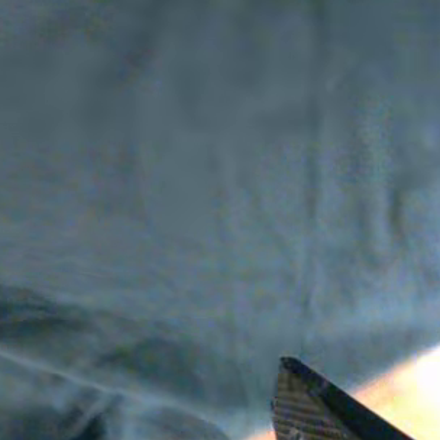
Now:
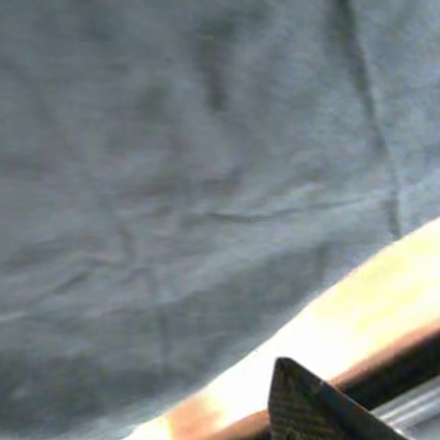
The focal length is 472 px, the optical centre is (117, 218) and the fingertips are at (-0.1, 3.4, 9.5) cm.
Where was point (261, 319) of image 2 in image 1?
[363, 372]
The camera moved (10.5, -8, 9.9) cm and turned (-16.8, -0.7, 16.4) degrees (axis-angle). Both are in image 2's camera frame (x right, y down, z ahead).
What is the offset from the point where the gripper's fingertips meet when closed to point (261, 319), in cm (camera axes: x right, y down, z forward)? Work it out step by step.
Match in image 1: (363, 372)
Lens distortion: small
With the camera's turn undone = (363, 372) rotated by (16.8, 0.7, -16.4) degrees = (376, 157)
Shift in y = 157 − 319 = -162 px
Pixels from centre = 157 − 218 = -61 px
Depth = (focal length × move down − pixels from centre × move ahead) / shift = (472 × (-8) − (-61) × 9.9) / (-162) = (-3776 − (-603.9)) / (-162) = -3172.1 / (-162) = 19.6 cm
Right of the camera = (x − centre x) × depth / focal length = (261 − 117) × 19.6 / 472 = 6.0 cm
Down from the camera = (y − centre y) × depth / focal length = (319 − 218) × 19.6 / 472 = 4.2 cm
Offset = (right, down, depth) − fingertips = (6.0, 4.2, 19.6) − (-0.1, 3.4, 9.5) = (6.1, 0.8, 10.1) cm
If I closed now, would that point be between the fingertips? no
